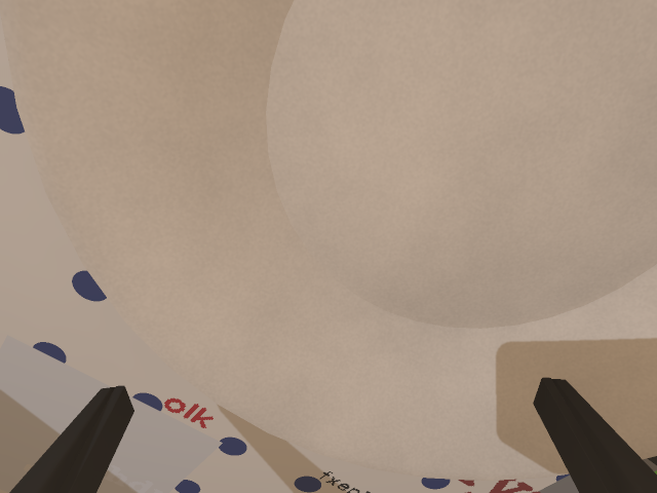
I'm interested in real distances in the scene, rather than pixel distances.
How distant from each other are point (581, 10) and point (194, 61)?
68 mm

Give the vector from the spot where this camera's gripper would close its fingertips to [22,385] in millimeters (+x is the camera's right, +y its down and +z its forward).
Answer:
(-99, 9, 32)

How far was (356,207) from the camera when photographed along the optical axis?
0.303 feet

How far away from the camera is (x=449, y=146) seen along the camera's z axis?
0.085 metres

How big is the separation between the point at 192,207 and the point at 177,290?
19mm

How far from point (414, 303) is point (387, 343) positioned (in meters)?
0.013

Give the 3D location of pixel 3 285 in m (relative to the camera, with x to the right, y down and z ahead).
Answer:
(-0.088, 0.010, 0.112)

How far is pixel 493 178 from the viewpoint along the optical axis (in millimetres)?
88

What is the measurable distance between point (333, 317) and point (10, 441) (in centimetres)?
13.2

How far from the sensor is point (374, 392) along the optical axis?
0.353 ft

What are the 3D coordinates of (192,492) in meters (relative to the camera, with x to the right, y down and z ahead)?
(-0.052, 0.093, 0.157)

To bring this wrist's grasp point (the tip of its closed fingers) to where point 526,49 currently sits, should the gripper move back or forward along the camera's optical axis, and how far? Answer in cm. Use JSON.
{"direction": "back", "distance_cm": 2.4}

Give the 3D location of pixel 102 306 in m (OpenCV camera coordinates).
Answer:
(-0.063, 0.017, 0.114)

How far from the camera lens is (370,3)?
0.073 metres

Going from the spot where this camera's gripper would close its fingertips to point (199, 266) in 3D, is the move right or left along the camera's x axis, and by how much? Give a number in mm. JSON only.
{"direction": "left", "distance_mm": 29}

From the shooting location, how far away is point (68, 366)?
127mm

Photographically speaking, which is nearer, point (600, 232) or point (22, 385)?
point (600, 232)

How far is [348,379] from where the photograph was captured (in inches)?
4.19

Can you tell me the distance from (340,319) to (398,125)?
4.9cm

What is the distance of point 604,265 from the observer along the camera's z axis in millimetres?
97

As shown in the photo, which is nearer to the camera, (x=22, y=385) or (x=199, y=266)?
(x=199, y=266)

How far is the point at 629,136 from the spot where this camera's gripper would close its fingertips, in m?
0.084

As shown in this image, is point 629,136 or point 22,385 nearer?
point 629,136

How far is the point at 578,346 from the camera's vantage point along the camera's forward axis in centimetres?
10.4

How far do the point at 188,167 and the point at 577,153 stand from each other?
7.9cm
